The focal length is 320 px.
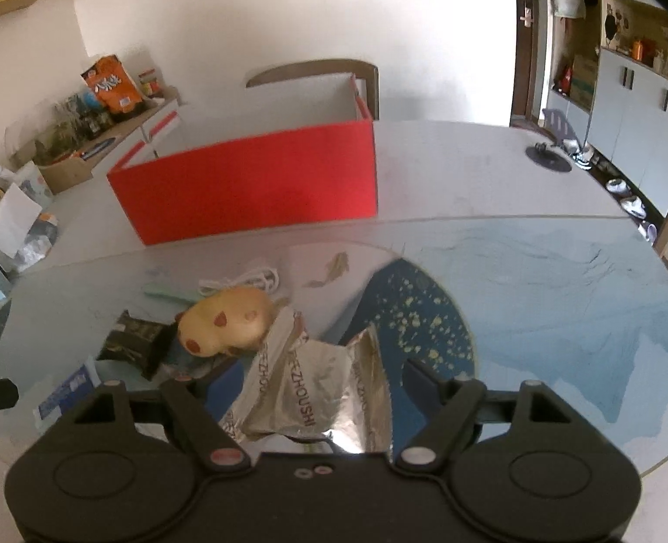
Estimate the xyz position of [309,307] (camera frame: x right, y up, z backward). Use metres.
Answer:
(-0.020, -0.028, -0.257)

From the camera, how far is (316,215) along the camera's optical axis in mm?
322

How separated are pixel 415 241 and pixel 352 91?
0.235 m

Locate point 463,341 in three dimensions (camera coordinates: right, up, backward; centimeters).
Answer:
(9.4, -5.0, -21.8)

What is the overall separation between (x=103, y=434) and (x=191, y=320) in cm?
16.4

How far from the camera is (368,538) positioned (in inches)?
1.40

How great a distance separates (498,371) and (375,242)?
0.525 feet

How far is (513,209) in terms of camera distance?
1.052 ft

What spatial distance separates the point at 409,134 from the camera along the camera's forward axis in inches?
18.52

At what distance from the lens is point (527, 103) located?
2.285m

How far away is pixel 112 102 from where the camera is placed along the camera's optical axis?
78.8 cm

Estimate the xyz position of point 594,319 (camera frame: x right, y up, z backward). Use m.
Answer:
(0.226, -0.037, -0.212)

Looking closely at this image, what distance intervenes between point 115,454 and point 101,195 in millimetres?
619

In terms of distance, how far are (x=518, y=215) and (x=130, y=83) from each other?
1096 mm

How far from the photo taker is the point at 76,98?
764 mm

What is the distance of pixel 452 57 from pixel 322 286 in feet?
3.590

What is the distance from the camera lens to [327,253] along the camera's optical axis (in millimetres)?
298

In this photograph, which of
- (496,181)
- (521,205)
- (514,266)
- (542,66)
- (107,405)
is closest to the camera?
(107,405)

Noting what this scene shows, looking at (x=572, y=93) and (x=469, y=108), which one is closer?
(x=469, y=108)

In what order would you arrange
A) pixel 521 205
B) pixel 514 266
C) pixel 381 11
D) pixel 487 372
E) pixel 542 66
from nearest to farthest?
pixel 487 372 → pixel 514 266 → pixel 521 205 → pixel 381 11 → pixel 542 66

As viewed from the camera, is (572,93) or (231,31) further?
(572,93)

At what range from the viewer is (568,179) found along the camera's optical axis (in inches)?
14.24
